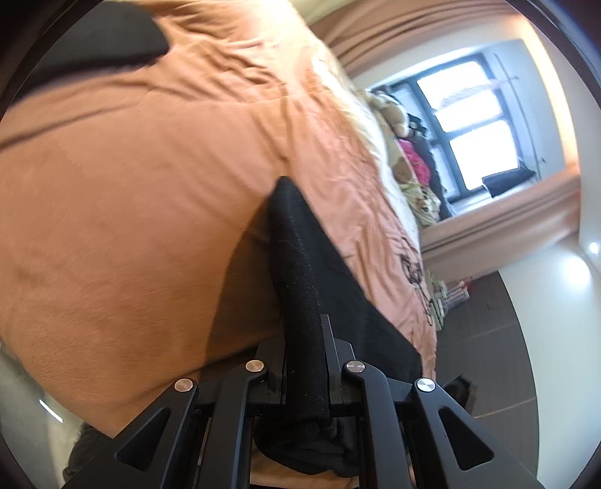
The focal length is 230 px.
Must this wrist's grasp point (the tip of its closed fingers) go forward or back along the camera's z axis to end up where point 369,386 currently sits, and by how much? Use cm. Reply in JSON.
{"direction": "back", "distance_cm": 6.6}

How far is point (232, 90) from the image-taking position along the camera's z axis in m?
0.310

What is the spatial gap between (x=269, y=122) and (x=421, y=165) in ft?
5.463

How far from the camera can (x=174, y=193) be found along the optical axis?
0.590 feet

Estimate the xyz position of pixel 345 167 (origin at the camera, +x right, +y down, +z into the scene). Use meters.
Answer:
(0.122, -0.251, 0.590)

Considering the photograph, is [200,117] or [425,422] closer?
[425,422]

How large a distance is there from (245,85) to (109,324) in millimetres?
456

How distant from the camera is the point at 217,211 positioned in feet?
0.710

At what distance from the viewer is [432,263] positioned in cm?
173.1

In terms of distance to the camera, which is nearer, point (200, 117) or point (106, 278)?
point (106, 278)

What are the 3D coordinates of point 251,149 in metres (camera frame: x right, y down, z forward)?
(-0.070, -0.156, 0.298)

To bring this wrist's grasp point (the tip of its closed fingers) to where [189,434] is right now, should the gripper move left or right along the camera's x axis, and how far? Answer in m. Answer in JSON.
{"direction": "left", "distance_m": 0.034}

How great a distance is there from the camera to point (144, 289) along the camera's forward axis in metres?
0.135

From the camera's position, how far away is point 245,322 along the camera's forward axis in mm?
201

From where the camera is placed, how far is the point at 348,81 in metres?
1.005

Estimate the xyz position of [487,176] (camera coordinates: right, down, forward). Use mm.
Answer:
(1961, -872, 1709)

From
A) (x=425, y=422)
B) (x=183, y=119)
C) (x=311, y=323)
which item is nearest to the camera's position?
(x=425, y=422)

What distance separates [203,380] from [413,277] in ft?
2.895

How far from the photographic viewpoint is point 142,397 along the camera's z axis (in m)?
0.104

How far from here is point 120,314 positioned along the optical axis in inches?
4.49

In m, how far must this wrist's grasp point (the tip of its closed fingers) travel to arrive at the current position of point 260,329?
0.096

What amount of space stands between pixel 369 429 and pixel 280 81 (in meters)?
0.632

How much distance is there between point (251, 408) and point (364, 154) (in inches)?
37.85

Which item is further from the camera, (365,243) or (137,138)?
(365,243)

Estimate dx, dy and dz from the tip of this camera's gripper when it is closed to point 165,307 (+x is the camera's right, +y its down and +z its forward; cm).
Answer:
(-9.8, 0.0, 1.4)

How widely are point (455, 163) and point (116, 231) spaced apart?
2.824m

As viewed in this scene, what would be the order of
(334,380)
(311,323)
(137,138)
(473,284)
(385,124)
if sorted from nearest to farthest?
(334,380), (311,323), (137,138), (385,124), (473,284)
